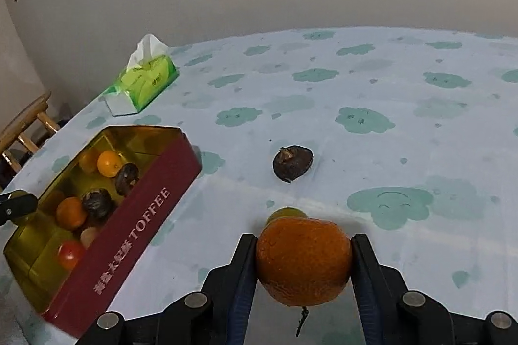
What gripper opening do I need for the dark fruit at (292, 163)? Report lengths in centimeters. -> approximately 3.1cm
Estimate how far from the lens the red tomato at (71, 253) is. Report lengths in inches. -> approximately 8.9in
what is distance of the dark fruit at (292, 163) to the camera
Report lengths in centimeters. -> approximately 26.7cm
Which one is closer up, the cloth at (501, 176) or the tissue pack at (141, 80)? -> the cloth
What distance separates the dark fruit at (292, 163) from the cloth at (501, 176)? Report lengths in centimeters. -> approximately 19.1cm
